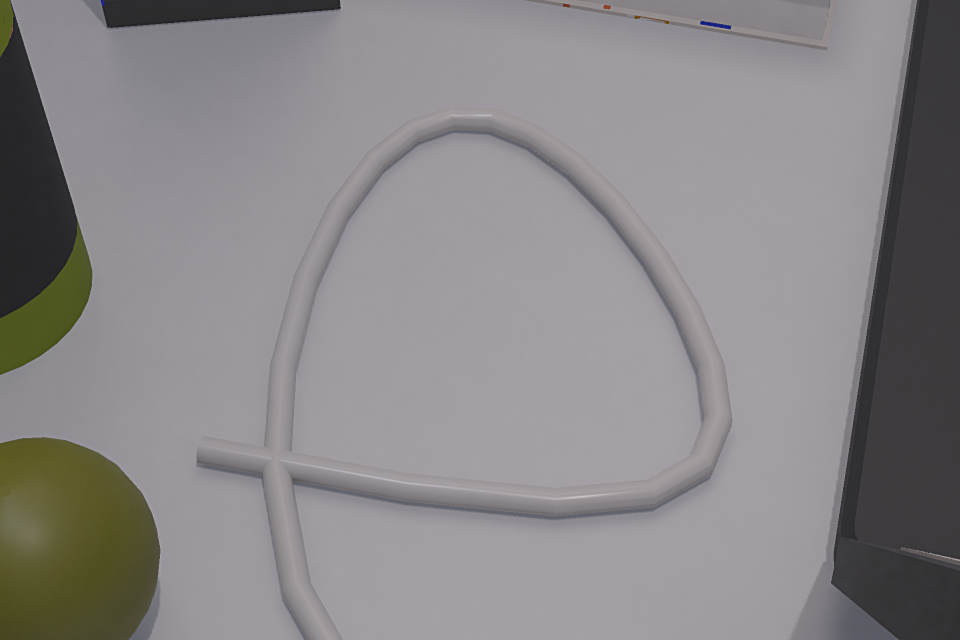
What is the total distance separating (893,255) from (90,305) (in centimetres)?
16.0

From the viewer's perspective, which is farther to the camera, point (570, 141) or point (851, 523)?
point (570, 141)

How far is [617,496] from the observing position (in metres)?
0.277

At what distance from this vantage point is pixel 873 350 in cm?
29.0

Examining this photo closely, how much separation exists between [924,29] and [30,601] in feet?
0.749

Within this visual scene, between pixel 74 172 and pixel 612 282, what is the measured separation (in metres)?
0.120

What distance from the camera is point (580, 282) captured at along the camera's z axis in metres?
0.317

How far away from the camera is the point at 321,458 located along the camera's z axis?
28.4cm

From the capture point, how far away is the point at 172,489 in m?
0.286

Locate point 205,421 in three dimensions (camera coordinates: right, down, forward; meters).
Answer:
(-0.052, 0.019, 0.296)

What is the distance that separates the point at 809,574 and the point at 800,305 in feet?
0.204

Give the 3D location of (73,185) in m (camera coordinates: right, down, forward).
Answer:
(-0.088, -0.029, 0.337)

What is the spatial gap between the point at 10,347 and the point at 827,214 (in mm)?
168

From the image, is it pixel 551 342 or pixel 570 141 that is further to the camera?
pixel 570 141

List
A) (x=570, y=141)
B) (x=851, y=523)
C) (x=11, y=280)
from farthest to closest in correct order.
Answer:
1. (x=570, y=141)
2. (x=11, y=280)
3. (x=851, y=523)

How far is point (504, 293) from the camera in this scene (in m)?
0.315

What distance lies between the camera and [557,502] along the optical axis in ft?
0.909

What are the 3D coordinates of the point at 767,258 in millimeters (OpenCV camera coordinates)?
(59, -13, 320)

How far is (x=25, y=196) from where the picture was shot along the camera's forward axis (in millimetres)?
282

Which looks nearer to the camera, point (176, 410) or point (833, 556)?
point (833, 556)

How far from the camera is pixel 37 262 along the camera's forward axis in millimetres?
293

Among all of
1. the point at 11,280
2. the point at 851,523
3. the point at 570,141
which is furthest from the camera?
the point at 570,141

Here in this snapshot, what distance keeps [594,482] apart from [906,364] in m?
0.061
